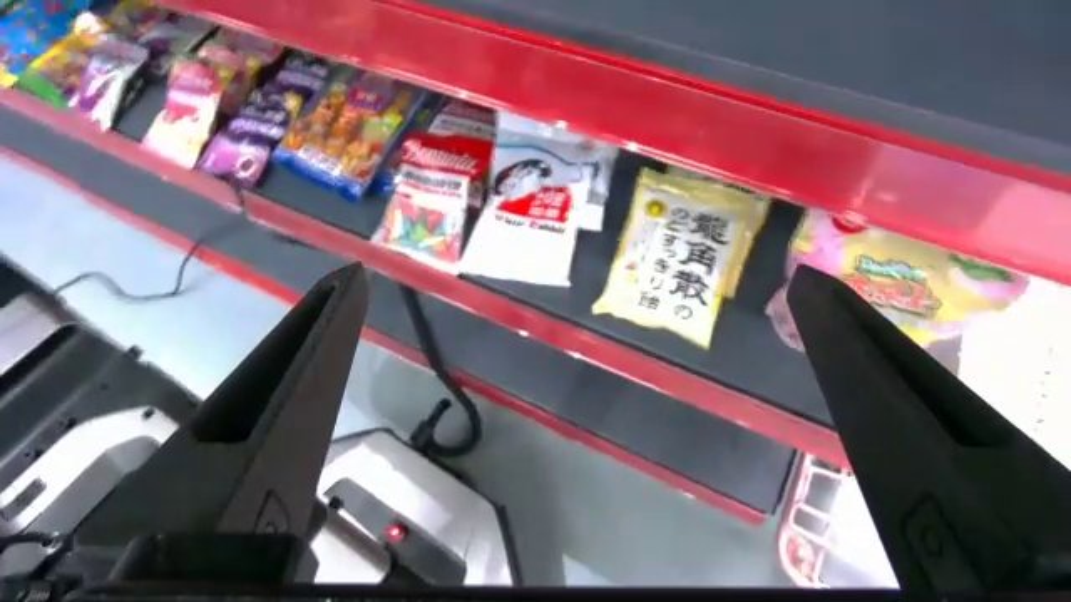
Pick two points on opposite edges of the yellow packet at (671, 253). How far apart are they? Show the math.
True span: about 14.0 cm
Opposite edges: (623, 236), (738, 277)
Span in pixels = sqrt((738 - 623)^2 + (277 - 236)^2) = 122 px
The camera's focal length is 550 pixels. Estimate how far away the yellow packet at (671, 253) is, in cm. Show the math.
Distance = focal length * true span / span in pixels = 550 * 14.0 / 122 = 63.1 cm
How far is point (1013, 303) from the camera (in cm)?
42.7
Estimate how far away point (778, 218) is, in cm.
64.8
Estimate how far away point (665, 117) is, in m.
0.236
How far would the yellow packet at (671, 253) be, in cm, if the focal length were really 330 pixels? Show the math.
Distance = focal length * true span / span in pixels = 330 * 14.0 / 122 = 37.9 cm
